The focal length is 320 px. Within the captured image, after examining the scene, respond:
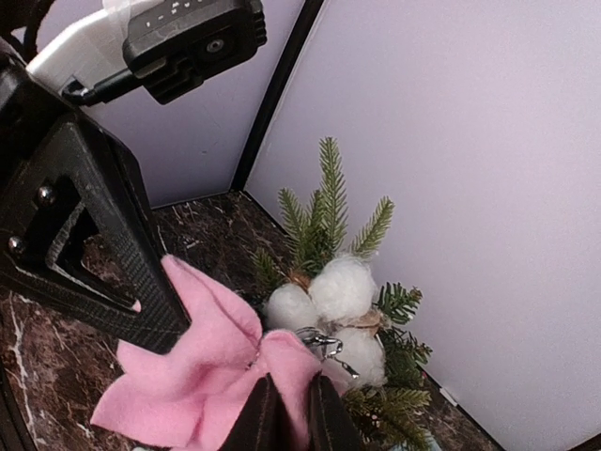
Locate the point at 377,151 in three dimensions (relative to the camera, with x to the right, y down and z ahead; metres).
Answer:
(0.185, -0.160, 0.665)

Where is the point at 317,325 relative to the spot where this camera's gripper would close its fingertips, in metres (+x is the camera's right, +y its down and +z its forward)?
(0.013, -0.001, 0.067)

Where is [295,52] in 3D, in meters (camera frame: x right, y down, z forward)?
(0.008, -0.429, 0.716)

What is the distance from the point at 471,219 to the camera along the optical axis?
56.4 centimetres

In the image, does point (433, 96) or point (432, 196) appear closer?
point (433, 96)

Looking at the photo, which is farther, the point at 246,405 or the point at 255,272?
the point at 255,272

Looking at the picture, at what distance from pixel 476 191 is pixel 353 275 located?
1.676 feet

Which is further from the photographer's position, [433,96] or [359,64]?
[359,64]

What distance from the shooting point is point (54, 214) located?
0.088 metres

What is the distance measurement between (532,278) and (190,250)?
2.337 feet

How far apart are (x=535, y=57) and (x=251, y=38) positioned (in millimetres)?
583

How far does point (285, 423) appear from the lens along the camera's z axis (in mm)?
77

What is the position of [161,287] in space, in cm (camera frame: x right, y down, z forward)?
(-3.9, 1.8, 9.0)

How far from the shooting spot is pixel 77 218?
99mm

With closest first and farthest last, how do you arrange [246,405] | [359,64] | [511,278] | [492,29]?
[246,405], [492,29], [511,278], [359,64]

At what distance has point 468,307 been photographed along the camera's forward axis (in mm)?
600

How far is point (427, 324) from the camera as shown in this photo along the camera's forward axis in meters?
0.669

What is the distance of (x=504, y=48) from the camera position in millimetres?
437

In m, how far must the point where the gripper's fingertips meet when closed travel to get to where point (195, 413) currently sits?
0.034

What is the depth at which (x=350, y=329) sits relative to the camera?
15.5 cm

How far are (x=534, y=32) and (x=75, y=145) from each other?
67.3 centimetres

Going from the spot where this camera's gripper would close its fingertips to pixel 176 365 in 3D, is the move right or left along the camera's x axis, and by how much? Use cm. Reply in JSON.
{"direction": "left", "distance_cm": 3.5}

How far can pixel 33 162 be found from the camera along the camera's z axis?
0.259ft

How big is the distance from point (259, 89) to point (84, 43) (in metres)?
0.735

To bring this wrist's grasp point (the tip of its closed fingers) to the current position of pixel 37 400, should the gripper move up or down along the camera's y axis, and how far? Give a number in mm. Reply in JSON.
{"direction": "down", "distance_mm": 201}

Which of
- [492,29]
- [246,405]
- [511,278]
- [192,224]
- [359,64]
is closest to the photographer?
[246,405]

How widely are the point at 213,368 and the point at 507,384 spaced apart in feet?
2.499
